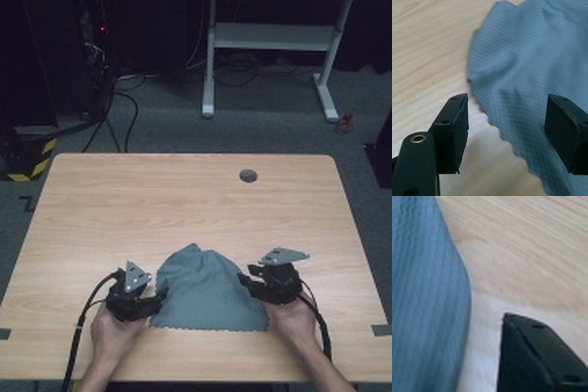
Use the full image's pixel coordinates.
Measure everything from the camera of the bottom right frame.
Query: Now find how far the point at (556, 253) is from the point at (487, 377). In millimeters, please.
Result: Somewhere around 61mm.
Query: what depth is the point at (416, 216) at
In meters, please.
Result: The camera is 0.167m from the point at (416, 216).
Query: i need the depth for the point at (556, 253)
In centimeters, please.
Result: I'd say 17.4cm.
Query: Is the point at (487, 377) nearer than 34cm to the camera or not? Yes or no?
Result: Yes.
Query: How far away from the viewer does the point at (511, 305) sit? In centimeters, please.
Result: Somewhere near 15.8cm.
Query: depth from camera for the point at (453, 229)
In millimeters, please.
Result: Close to 179mm.
